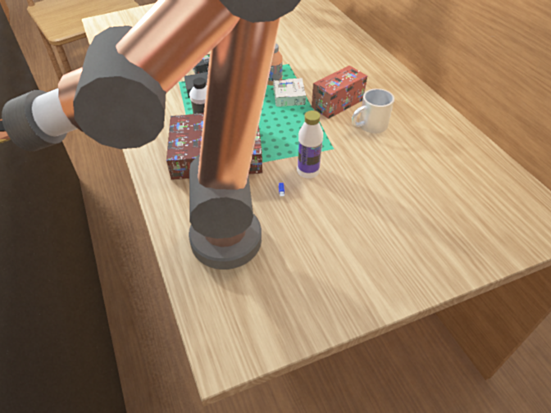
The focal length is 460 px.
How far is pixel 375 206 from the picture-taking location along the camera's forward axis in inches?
37.96

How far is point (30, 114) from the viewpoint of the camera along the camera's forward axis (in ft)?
1.926

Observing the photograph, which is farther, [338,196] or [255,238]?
[338,196]

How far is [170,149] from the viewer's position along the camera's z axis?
0.992 metres

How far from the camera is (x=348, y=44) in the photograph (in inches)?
54.61

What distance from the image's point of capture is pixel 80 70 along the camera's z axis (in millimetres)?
560

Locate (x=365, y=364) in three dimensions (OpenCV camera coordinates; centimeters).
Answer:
(27.5, 48.6, 144.5)

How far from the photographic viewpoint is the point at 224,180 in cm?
72.3

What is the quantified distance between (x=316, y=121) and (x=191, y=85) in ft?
1.462

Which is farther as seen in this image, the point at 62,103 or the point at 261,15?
the point at 62,103

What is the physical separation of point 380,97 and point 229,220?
1.815ft

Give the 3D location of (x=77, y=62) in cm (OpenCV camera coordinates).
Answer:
(-114.7, -83.4, 260.9)

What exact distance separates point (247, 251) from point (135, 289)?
0.912 meters

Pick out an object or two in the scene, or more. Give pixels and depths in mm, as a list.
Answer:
- bottle (310,146): 949 mm
- box (339,91): 1111 mm
- mug (375,114): 1077 mm

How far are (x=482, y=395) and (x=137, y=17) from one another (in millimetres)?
1597

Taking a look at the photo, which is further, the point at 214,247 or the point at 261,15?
the point at 214,247

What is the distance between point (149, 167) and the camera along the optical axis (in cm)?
104.2

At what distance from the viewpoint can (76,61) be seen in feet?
8.599
